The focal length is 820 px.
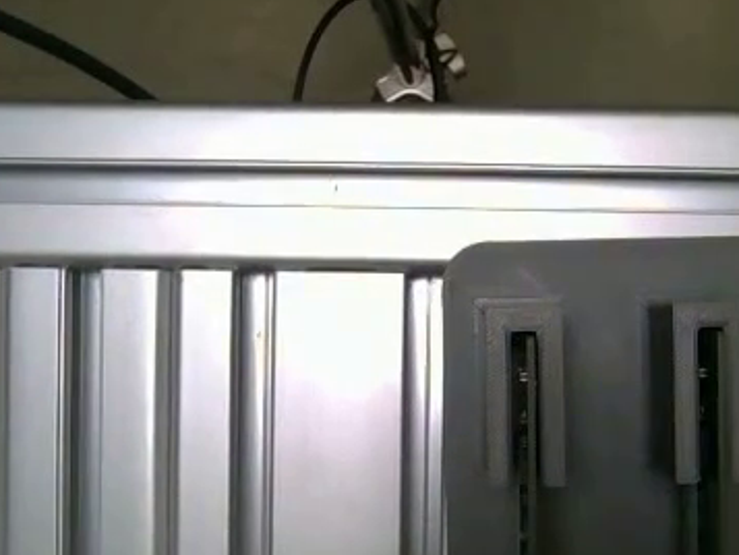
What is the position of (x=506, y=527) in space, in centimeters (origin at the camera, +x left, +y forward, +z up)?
(-2.9, 17.0, -5.4)

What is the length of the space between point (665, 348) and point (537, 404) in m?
0.036

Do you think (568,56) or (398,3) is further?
(568,56)

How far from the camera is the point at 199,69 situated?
3.641ft

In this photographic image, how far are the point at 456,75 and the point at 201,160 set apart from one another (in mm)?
527

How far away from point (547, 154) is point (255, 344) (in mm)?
81

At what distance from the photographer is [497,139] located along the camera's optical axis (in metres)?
0.188

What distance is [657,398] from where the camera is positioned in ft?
0.554

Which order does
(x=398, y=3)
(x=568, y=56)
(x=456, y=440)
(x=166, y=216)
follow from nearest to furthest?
(x=456, y=440) < (x=166, y=216) < (x=398, y=3) < (x=568, y=56)

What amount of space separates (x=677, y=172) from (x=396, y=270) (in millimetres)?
68

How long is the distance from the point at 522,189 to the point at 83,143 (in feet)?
0.336

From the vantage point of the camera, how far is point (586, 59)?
3.422 ft

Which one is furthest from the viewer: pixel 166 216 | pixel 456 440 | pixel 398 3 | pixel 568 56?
pixel 568 56

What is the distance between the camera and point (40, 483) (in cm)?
19.7

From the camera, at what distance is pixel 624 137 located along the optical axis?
183 millimetres

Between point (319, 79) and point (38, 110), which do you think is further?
point (319, 79)

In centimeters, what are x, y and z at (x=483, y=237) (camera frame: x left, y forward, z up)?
(-2.6, 18.6, 0.9)

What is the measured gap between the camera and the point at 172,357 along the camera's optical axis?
0.197 metres

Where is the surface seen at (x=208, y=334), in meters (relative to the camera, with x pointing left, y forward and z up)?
(0.037, 0.195, -0.013)

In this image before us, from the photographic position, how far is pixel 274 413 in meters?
0.191

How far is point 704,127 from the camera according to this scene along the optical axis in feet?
0.594

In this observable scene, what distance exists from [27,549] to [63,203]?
0.266 ft
